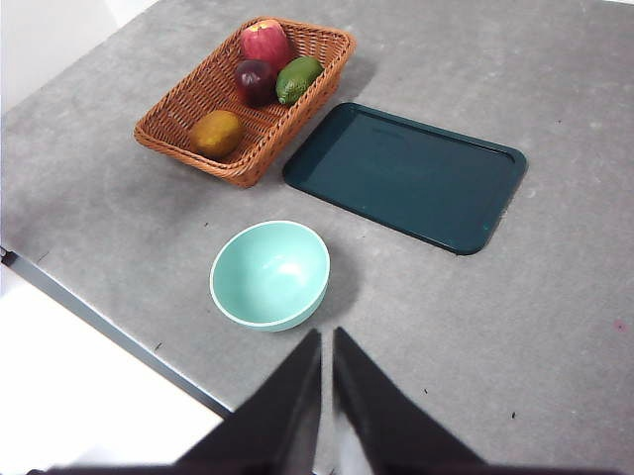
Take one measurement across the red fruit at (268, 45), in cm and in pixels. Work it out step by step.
Actual span ≈ 6.4 cm
Opposite edges: (246, 57), (286, 37)
Span in pixels = √((286 − 246)² + (57 − 37)²) = 45 px
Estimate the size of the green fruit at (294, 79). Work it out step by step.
Actual span ≈ 7.5 cm
Opposite edges: (277, 97), (315, 59)
Span in pixels = √((315 − 277)² + (97 − 59)²) = 54 px
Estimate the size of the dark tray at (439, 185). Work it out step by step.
Actual span ≈ 26.8 cm
Opposite edges: (313, 132), (503, 208)
Span in pixels = √((503 − 313)² + (208 − 132)²) = 205 px
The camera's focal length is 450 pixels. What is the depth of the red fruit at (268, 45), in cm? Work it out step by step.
Depth = focal length × actual span / span in pixels = 450 × 6.4 / 45 = 64.0 cm
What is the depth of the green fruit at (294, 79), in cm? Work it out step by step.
Depth = focal length × actual span / span in pixels = 450 × 7.5 / 54 = 62.5 cm
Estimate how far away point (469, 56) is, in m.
0.670
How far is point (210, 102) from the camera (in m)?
0.655
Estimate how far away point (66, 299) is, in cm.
51.8
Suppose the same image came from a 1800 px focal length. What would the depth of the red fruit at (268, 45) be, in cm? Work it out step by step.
Depth = focal length × actual span / span in pixels = 1800 × 6.4 / 45 = 256.0 cm
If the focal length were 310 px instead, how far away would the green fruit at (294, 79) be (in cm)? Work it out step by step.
Depth = focal length × actual span / span in pixels = 310 × 7.5 / 54 = 43.1 cm
